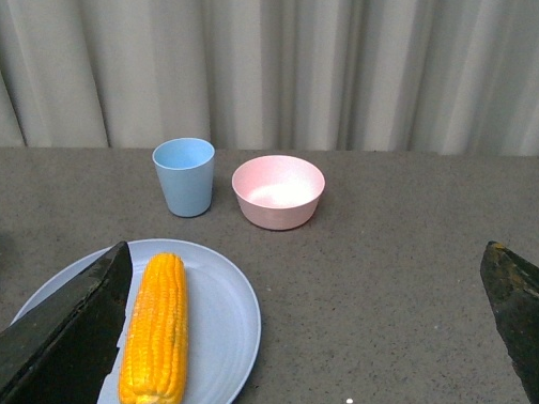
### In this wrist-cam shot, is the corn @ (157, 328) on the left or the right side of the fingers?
left

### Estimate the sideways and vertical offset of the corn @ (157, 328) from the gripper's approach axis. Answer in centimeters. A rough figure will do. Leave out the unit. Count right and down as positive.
[-10, 23]

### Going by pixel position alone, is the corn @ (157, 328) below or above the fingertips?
below

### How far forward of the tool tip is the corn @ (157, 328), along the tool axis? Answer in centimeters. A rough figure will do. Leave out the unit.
16

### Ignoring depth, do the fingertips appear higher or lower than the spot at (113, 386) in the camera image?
higher

